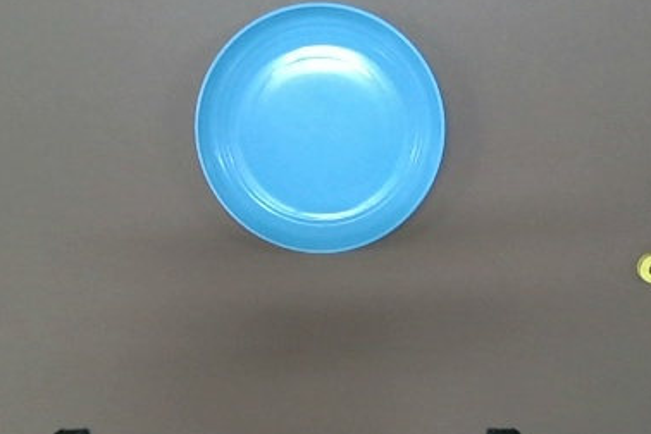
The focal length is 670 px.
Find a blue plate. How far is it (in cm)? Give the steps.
Pixel: (321, 128)
Edges: (195, 128), (445, 128)
Size in pixels = 445 − 195 = 250 px
True size ≈ 19.8 cm
Depth = focal length × true size / size in pixels = 670 × 19.8 / 250 = 53.1 cm
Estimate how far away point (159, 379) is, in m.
0.588
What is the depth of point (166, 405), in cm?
59.2
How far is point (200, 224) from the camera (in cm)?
56.4
